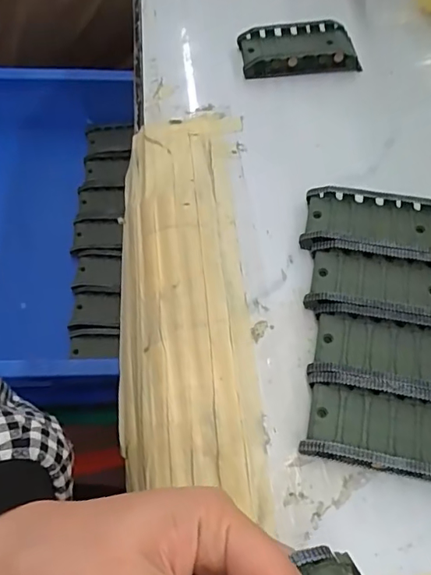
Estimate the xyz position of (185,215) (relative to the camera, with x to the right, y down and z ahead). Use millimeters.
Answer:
(-19, -48, 331)

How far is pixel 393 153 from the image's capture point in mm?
365

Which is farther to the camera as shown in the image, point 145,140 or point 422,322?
point 145,140

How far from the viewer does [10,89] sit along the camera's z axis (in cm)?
55.6

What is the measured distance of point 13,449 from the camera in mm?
215

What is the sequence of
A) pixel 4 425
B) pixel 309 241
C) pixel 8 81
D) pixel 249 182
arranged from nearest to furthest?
pixel 4 425 → pixel 309 241 → pixel 249 182 → pixel 8 81

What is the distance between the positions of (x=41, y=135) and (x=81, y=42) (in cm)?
27.9

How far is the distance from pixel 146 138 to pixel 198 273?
13.0 centimetres

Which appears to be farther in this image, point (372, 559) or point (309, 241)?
point (309, 241)

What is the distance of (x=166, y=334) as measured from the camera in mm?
287

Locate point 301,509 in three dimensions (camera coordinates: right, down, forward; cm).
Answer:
(4.3, 11.1, 24.3)

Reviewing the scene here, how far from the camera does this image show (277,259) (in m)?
0.320

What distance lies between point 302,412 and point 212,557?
0.113 metres

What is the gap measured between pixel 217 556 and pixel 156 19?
0.438 metres

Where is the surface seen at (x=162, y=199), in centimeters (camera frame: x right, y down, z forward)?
(-3.6, -5.9, 33.9)

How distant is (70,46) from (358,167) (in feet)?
2.033

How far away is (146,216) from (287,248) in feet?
0.317

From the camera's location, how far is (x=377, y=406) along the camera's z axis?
25.7cm

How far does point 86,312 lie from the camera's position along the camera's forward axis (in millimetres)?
486

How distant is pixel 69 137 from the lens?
1.974 ft

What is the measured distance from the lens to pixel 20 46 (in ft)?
2.585

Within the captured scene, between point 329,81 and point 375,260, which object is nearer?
point 375,260

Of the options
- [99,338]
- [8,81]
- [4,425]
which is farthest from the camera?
[8,81]
